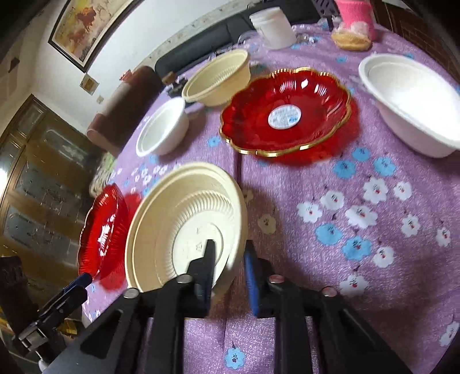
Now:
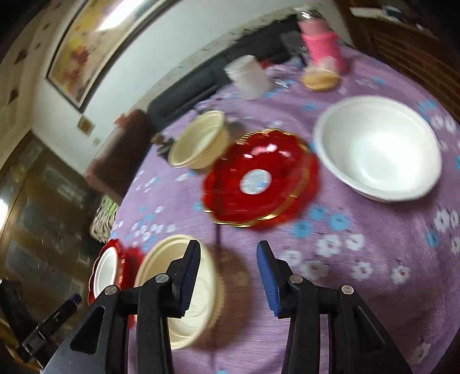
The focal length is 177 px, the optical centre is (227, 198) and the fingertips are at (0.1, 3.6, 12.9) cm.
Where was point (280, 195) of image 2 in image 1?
[315, 131]
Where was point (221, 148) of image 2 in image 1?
[243, 85]
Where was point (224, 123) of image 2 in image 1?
[247, 62]
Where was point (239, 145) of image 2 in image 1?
[266, 79]
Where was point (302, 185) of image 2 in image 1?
[343, 121]
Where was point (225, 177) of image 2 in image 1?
[248, 109]
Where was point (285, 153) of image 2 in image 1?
[320, 91]
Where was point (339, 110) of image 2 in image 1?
[380, 59]
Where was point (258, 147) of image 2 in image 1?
[288, 83]
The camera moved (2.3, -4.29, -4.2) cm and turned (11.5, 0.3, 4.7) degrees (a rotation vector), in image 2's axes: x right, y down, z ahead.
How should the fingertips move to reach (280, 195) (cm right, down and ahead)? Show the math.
Same point in image 1: (315, 131)
Lens distortion: too large to triangulate
Depth by eye: about 21.5 cm
Right of the camera: about 6.6 cm
Down from the camera: about -0.4 cm
Offset = (right, down, depth) - fingertips = (6.6, -0.4, 21.5) - (0.1, 3.6, 12.9) = (6.5, -4.0, 8.6) cm
Is that point where the fingertips would close? no
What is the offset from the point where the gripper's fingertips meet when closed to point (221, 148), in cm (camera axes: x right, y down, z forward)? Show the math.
Same point in image 1: (243, 85)
Lens distortion: too large to triangulate
Depth by eye: about 32.7 cm
Right of the camera: about -1.1 cm
Down from the camera: about -9.5 cm
Offset = (right, down, depth) - fingertips = (-1.1, -9.5, 32.7) - (0.1, 3.6, 12.9) = (-1.2, -13.1, 19.8) cm
Is that point where the fingertips would close? no
